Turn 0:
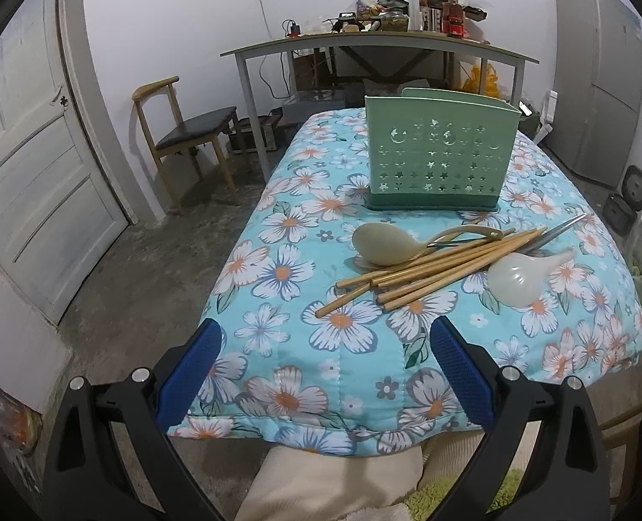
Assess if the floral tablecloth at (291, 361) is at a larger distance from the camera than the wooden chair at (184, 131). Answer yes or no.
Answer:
No
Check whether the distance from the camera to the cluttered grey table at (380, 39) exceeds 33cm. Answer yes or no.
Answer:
Yes
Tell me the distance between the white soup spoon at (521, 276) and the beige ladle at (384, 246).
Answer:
Around 15.1cm
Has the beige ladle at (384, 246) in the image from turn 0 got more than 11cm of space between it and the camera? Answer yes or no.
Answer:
Yes
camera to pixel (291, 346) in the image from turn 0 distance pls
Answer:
Around 20.7cm
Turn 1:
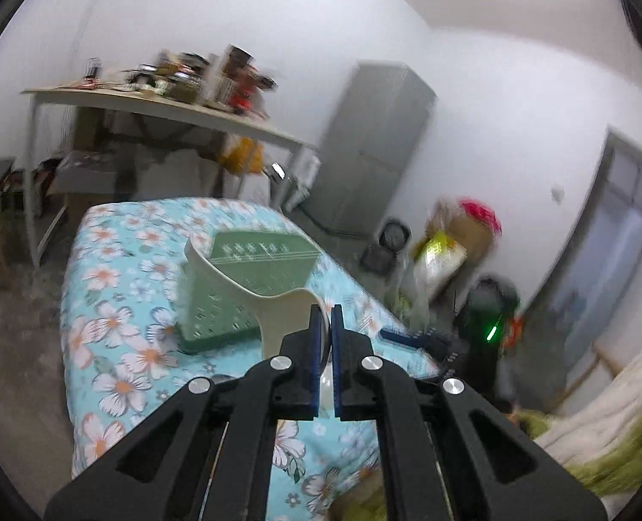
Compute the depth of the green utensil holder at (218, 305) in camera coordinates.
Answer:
Around 29.0cm
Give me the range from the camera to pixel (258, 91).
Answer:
Around 180.2cm
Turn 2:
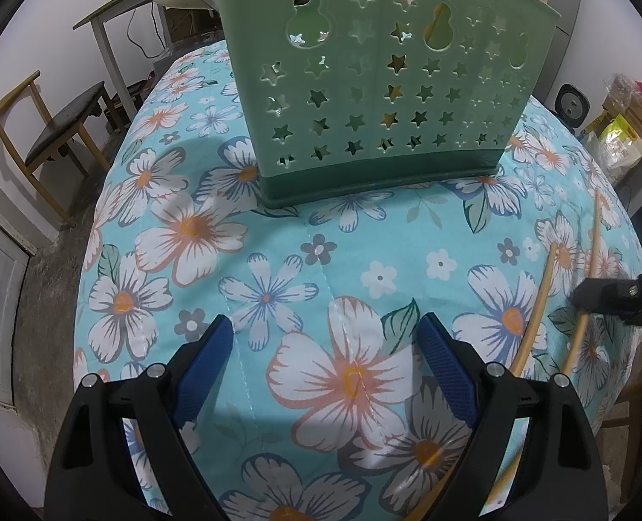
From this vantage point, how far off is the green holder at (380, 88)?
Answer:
Around 9.9cm
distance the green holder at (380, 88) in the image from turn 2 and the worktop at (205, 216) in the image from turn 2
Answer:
Around 11.7cm
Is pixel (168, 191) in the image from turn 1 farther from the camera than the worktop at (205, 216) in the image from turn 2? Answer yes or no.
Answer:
Yes
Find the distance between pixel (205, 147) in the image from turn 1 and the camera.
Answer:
Around 162.0cm
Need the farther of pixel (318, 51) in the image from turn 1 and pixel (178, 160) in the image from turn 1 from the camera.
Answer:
Pixel (318, 51) in the image from turn 1
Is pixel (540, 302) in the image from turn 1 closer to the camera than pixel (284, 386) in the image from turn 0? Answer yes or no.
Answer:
No
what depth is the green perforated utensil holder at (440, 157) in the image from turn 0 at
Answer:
Around 26.1cm
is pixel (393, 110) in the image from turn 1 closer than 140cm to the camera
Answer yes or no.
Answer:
No
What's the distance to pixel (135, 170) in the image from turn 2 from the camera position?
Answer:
Around 15.7cm
